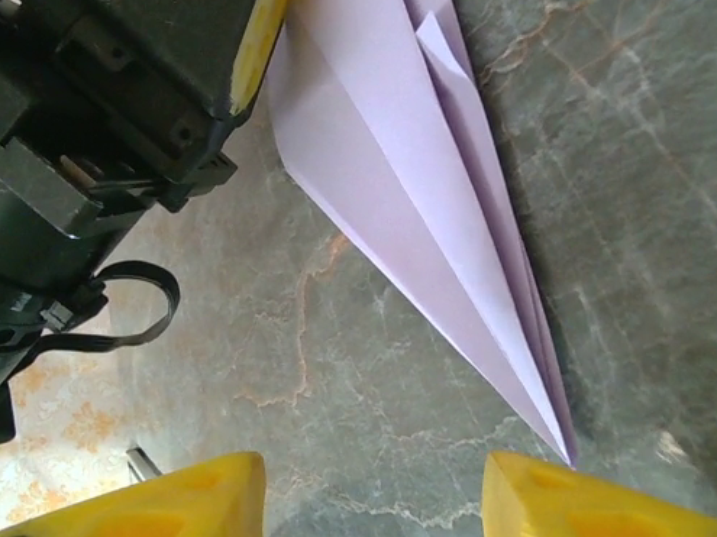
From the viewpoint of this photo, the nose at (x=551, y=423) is 111 mm away.
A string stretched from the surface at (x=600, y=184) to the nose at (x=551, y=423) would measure 48 mm.
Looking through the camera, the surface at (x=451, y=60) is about 120 mm away.
